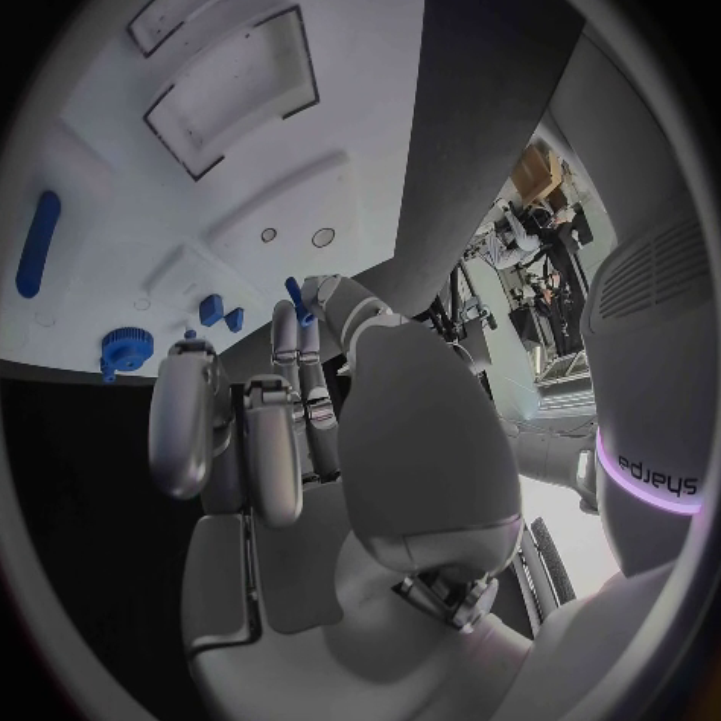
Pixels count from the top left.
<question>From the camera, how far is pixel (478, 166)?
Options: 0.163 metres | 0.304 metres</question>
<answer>0.163 metres</answer>
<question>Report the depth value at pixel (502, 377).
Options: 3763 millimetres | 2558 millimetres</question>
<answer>2558 millimetres</answer>
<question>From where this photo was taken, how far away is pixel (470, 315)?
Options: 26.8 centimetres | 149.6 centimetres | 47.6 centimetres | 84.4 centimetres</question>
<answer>149.6 centimetres</answer>
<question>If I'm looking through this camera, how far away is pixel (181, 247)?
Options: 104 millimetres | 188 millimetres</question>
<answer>104 millimetres</answer>
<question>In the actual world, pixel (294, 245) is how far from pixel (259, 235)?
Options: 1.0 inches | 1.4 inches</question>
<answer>1.4 inches</answer>
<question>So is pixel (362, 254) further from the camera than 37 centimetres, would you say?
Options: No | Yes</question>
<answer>No</answer>
